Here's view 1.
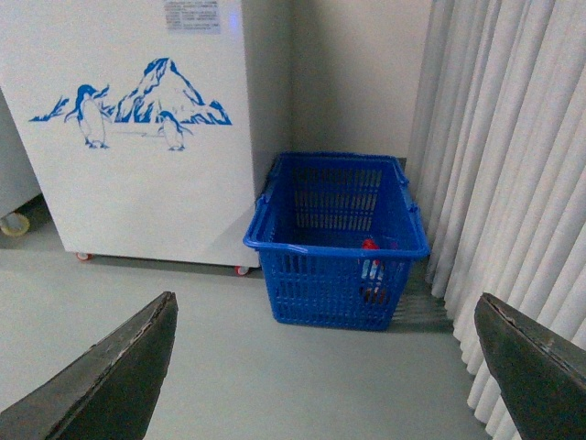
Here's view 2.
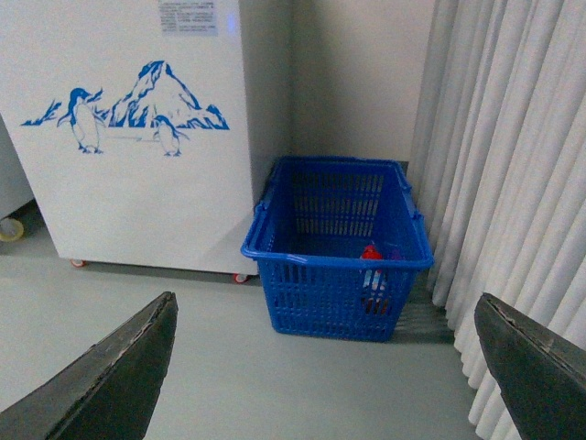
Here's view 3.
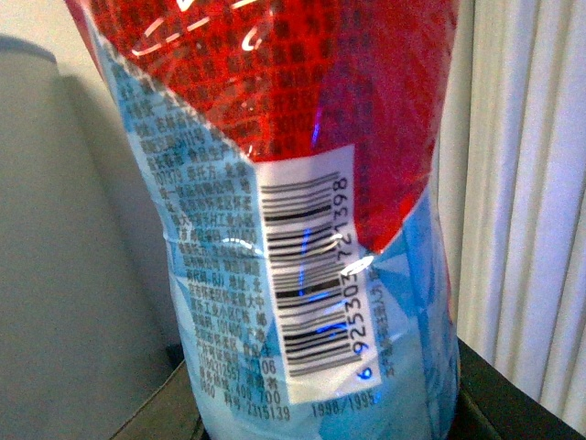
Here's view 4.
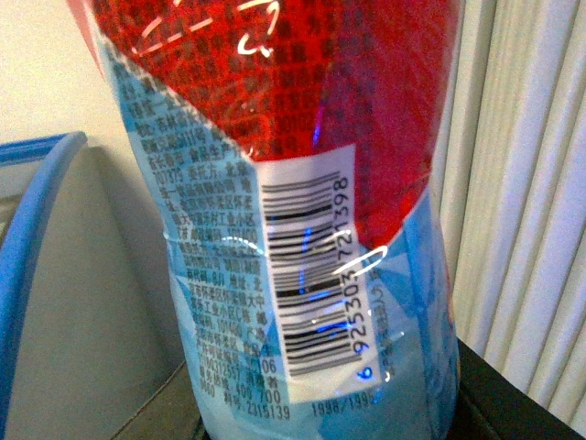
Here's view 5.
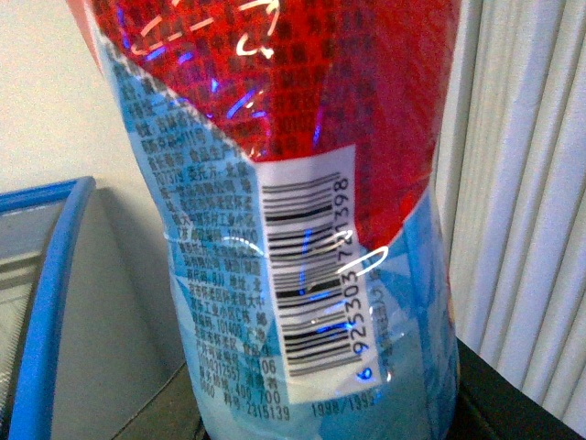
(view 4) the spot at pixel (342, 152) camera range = 6 cm
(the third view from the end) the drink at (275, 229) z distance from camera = 6 cm
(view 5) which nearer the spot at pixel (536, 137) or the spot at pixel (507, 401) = The spot at pixel (507, 401)
